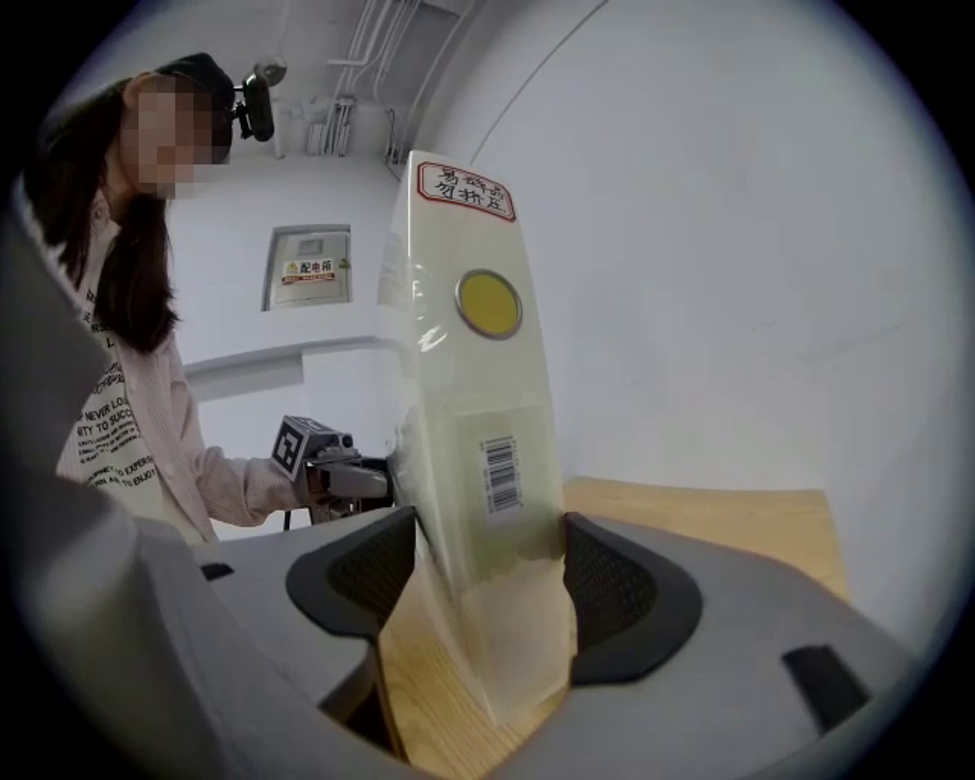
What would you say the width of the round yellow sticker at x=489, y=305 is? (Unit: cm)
3.4

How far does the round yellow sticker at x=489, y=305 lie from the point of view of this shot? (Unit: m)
0.098

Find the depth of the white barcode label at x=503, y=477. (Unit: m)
0.095

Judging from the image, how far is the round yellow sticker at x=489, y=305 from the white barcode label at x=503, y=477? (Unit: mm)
75

